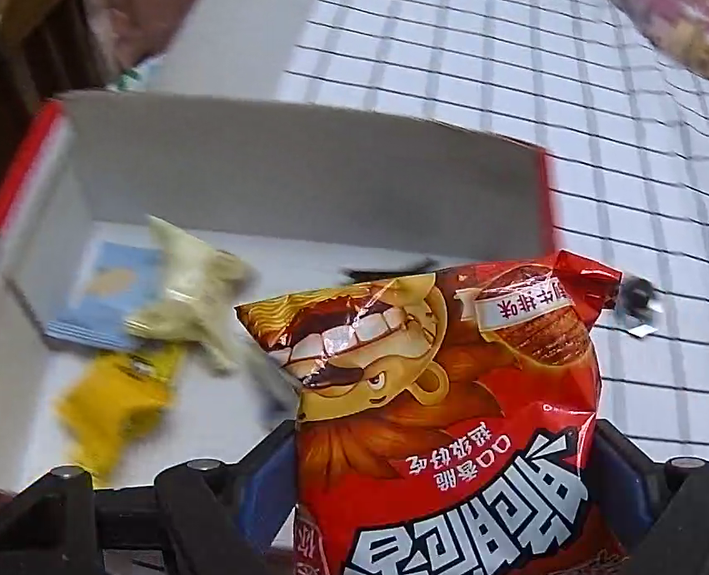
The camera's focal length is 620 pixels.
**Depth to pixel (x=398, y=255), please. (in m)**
0.398 meters

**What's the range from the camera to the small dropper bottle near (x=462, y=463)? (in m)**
can't see any small dropper bottle

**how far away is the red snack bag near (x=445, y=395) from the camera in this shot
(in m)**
0.127 meters

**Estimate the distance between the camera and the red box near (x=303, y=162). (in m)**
0.345 meters

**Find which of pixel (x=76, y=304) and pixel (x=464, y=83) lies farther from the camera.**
pixel (x=464, y=83)

